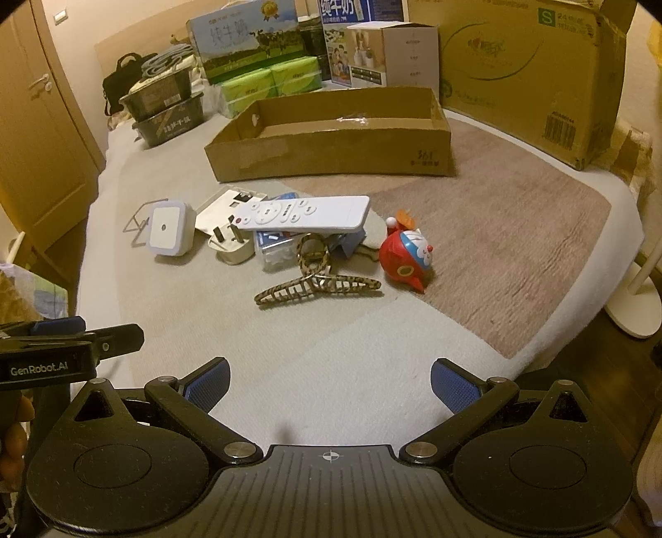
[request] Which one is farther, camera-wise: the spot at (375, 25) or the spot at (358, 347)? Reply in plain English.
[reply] The spot at (375, 25) is the more distant one.
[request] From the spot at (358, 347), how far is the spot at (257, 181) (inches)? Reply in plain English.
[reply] They're about 11.7 inches apart.
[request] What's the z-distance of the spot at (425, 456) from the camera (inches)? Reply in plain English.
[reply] Around 2.2 inches.
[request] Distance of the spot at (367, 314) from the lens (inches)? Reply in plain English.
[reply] It's about 9.9 inches away.
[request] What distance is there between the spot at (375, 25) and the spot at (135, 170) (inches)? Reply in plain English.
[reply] About 23.2 inches.
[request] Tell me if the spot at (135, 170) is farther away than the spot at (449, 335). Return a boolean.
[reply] true
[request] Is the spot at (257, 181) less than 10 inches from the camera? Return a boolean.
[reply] false
